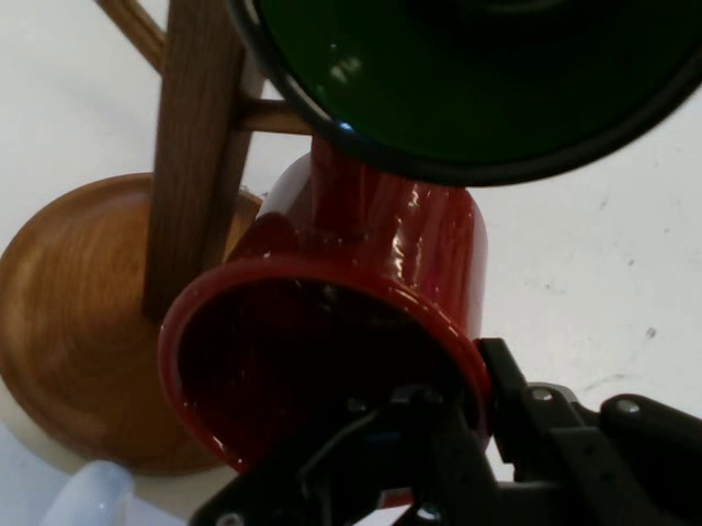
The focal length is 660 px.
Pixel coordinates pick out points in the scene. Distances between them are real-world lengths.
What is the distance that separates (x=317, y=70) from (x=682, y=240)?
0.361 m

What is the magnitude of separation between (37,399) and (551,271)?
269mm

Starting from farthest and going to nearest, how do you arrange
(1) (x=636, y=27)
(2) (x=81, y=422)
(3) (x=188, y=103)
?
1. (2) (x=81, y=422)
2. (3) (x=188, y=103)
3. (1) (x=636, y=27)

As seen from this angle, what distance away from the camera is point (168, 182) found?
21.2 cm

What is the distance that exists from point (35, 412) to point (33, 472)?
0.92 inches

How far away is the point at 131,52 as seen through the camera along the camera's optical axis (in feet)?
1.334

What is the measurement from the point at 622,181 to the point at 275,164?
0.231 metres

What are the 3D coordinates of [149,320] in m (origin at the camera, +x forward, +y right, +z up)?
(0.291, -0.088, -0.025)

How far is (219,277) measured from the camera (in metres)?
0.155

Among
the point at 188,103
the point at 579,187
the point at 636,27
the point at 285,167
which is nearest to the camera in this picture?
the point at 636,27

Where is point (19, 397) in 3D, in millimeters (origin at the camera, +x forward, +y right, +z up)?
(262, -130, -53)

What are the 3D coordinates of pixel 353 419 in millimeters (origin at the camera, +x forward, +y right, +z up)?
(137, 0, -32)

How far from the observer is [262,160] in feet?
1.246

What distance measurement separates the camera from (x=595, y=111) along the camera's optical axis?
0.128 metres

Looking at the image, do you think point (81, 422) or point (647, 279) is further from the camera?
point (647, 279)

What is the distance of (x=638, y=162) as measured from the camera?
45.8cm

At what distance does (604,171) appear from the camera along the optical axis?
1.455 feet

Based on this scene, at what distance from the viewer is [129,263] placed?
30.5cm

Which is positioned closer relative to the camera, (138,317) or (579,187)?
(138,317)

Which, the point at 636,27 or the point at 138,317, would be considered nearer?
the point at 636,27

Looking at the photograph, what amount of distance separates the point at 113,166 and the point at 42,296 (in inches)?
3.72

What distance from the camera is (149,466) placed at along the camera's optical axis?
0.856 feet

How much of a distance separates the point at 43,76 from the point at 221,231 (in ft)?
0.712
